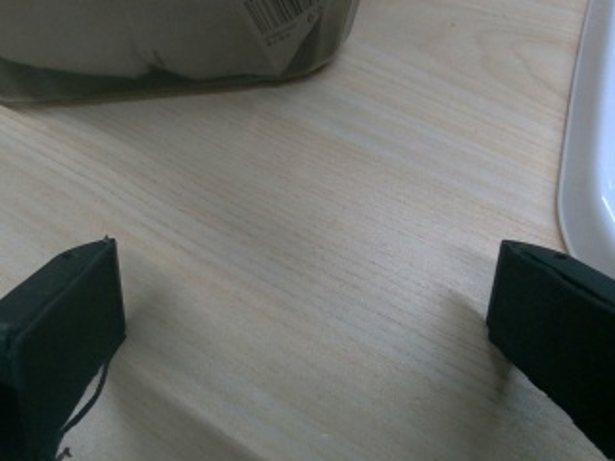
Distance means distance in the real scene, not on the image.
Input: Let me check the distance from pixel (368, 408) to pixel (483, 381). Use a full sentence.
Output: Pixel (368, 408) and pixel (483, 381) sit about 2.7 cm from each other.
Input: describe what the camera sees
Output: Two dark gripper fingers are open over a light wood-grain surface, with a greyish package bearing a barcode label at the top left and the edge of a smooth white object at the right.
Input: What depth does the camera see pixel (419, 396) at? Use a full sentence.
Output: Pixel (419, 396) is at a depth of 9.5 cm.
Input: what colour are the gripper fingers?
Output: Black, or very dark
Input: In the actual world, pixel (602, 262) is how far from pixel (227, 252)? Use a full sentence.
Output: A string stretched from pixel (602, 262) to pixel (227, 252) would measure 9.3 cm.
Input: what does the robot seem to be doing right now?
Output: The gripper is open and empty over the table, possibly about to pick something up, but the exact task isn't clear.
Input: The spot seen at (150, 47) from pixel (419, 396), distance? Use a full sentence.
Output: The Euclidean distance from the spot seen at (150, 47) to pixel (419, 396) measures 11.2 cm.
